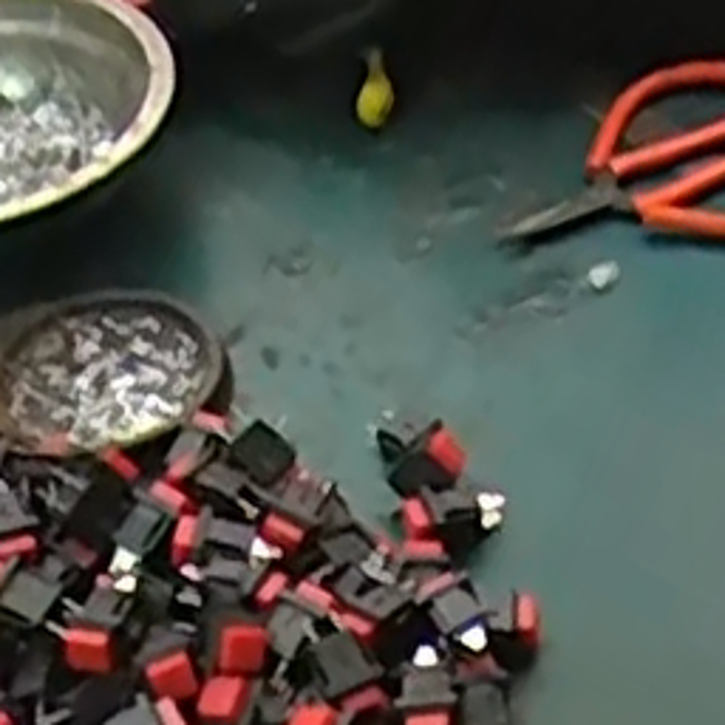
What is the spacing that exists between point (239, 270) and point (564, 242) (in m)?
0.099

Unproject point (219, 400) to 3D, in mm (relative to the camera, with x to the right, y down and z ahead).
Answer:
(-40, 11, 465)

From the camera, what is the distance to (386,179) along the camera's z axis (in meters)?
0.523

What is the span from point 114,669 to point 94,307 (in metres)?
0.141

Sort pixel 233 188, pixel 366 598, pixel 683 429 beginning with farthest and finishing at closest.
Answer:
pixel 233 188
pixel 683 429
pixel 366 598

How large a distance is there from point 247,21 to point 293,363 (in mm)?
125

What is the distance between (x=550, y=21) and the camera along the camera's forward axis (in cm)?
53.6

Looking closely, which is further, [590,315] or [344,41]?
[344,41]

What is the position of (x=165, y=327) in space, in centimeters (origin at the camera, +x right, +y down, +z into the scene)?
(-5.6, -1.0, 47.5)

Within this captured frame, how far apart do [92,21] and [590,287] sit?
0.606 feet

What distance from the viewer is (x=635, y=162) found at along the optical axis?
50.4 cm

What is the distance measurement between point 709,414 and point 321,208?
149 millimetres

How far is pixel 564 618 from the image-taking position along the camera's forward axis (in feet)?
1.300

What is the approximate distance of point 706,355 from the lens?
1.480 feet

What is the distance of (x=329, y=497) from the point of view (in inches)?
16.18

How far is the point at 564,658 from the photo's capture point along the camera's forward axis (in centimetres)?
39.0

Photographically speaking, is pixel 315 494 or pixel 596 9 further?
pixel 596 9

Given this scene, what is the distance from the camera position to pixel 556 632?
0.395 metres

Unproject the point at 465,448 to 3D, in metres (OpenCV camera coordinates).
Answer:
(0.028, 0.023, 0.436)

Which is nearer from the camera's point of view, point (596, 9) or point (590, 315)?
point (590, 315)

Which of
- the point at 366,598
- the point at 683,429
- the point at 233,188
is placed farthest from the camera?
the point at 233,188

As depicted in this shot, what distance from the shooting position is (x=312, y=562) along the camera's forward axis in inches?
15.65

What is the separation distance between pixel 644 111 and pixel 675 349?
0.373ft
